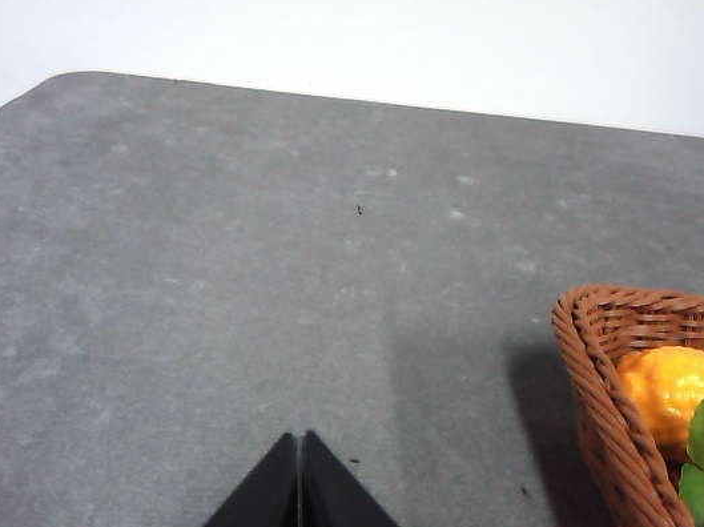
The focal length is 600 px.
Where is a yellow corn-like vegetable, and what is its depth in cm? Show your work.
Location: (667, 381)
Edges: (666, 346), (666, 451)
Size in pixels = 451 − 346 = 105 px
Actual size ≈ 4.3 cm
Depth = focal length × actual size ÷ size in pixels = 600 × 4.3 ÷ 105 = 24.6 cm
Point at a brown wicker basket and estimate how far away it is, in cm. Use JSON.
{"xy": [631, 485], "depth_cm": 19.5}
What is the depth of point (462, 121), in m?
0.687
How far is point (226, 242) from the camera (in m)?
0.421
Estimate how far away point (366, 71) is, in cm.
70.5
